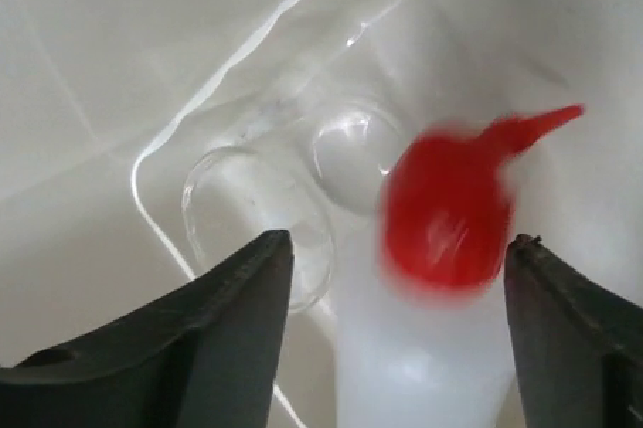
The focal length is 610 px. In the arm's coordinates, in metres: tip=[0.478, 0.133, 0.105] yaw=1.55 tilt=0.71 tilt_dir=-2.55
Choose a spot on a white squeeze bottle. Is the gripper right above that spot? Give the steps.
White squeeze bottle: at (402, 278)
Going straight down, the gripper lands at: (393, 247)
Offset right in the picture ≈ 0.003 m
Offset up in the picture ≈ -0.007 m
Picture right, in the arm's axes = (cos(yaw), sin(yaw)) = (cos(1.55), sin(1.55)) = (0.021, 1.000)
Picture up, in the arm's axes = (-sin(yaw), cos(yaw)) = (-1.000, 0.021)
Move = offset right × picture right + offset up × picture up = 0.003 × (0.021, 1.000) + (-0.007) × (-1.000, 0.021) = (0.007, 0.003) m
Target = tip + move = (0.478, 0.133) + (0.007, 0.003) = (0.485, 0.136) m
Length of the move = √(0.007² + 0.003²) = 0.008 m
Lined up (within 0.02 m)? 0.008 < 0.02, so yes
